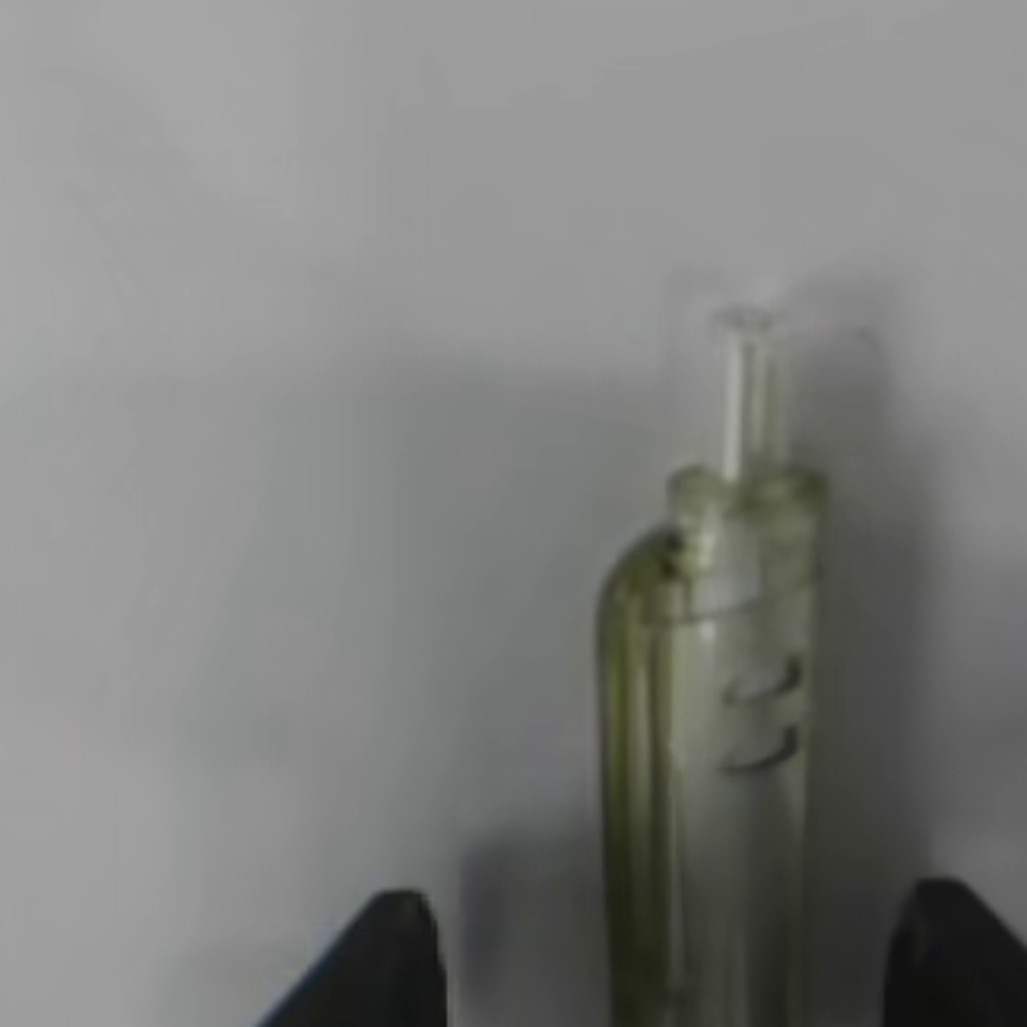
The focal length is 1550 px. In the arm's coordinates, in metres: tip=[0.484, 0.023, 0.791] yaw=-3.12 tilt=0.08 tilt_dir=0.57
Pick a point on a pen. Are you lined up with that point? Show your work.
Pen: at (714, 854)
Where the gripper would land: (652, 931)
Offset right in the picture ≈ 0.004 m
Offset up in the picture ≈ 0.012 m
Picture right, in the arm's axes = (cos(yaw), sin(yaw)) = (cos(-3.12), sin(-3.12)) = (-1.000, -0.022)
Picture up, in the arm's axes = (-sin(yaw), cos(yaw)) = (0.022, -1.000)
Move = offset right × picture right + offset up × picture up = 0.004 × (-1.000, -0.022) + 0.012 × (0.022, -1.000) = (-0.004, -0.012) m
Goal = tip + move = (0.484, 0.023) + (-0.004, -0.012) = (0.480, 0.011) m
Distance to move = √((-0.004)² + (-0.012)²) = 0.013 m
Lined up (within 0.02 m)? 0.013 < 0.02, so yes
